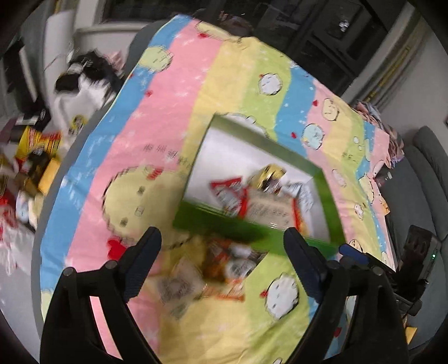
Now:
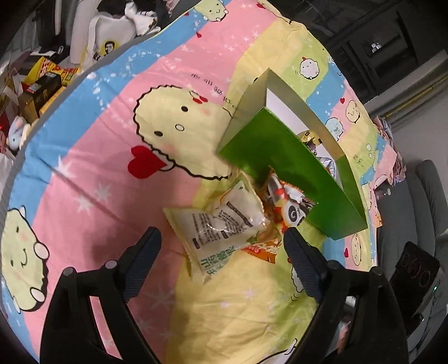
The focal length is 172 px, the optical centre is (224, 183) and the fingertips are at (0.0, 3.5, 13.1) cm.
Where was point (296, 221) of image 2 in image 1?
[242, 274]
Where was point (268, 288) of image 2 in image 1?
[242, 321]
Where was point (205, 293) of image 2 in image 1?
[183, 330]
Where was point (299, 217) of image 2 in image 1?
[245, 271]
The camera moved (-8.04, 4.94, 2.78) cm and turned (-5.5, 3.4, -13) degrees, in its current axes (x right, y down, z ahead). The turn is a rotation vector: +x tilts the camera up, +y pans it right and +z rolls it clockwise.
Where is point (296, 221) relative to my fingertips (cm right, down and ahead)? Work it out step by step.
In image 1: (242, 274)
Lens distortion: too large to triangulate
Depth ≈ 15.0 cm
Right of the camera ≈ 6.8 cm
Down from the camera ≈ 3.6 cm
From the fingertips = (right, down, depth) − fingertips = (6.8, 3.6, 15.0) − (0.0, 3.5, 13.1) = (6.8, 0.1, 1.9) cm
Between the fingers? no
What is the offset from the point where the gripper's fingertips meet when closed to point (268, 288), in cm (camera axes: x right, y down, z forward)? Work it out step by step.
In image 1: (242, 321)
Lens distortion: too large to triangulate
Depth ≈ 16.7 cm
Right of the camera ≈ 5.1 cm
Down from the camera ≈ 12.2 cm
From the fingertips = (right, down, depth) − fingertips = (5.1, 12.2, 16.7) − (0.0, 3.5, 13.1) = (5.1, 8.7, 3.6) cm
Between the fingers? no
